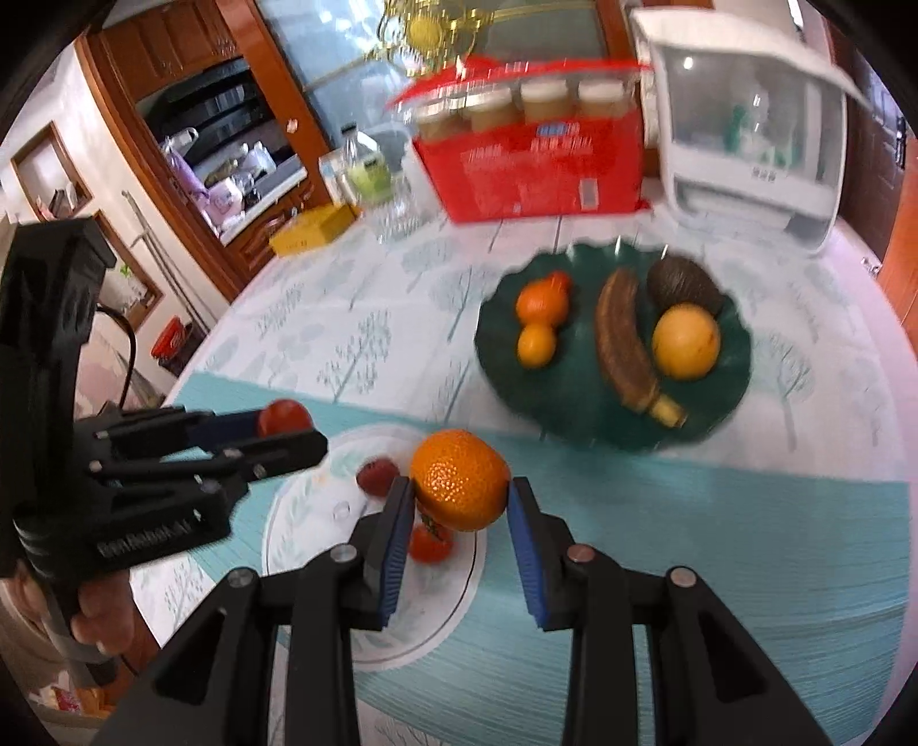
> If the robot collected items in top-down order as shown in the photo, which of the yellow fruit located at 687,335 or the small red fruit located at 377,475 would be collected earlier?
the yellow fruit
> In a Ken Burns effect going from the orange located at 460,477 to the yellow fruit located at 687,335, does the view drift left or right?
right
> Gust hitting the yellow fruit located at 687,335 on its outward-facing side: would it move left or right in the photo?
left
